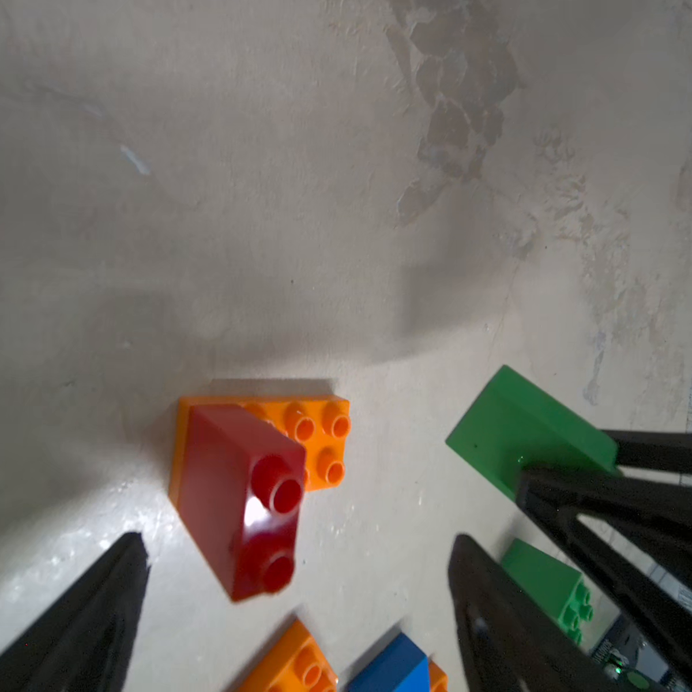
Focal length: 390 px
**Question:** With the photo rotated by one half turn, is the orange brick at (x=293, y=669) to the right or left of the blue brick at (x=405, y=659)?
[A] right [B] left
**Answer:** [A]

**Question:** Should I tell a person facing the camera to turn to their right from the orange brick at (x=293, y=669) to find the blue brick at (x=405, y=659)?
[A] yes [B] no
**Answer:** [B]

